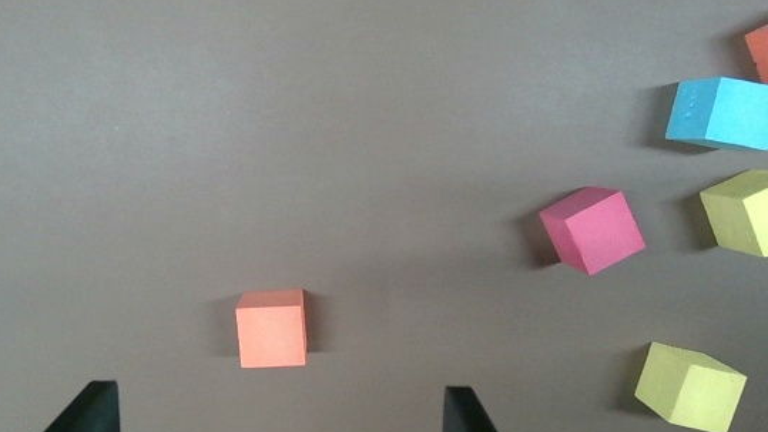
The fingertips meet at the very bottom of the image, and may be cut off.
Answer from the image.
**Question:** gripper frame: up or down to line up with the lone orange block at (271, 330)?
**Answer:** Down.

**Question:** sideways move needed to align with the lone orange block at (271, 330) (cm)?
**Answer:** 3.3 centimeters to the left.

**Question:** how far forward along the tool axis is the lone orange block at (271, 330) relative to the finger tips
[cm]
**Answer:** Approximately 35.5 centimeters.

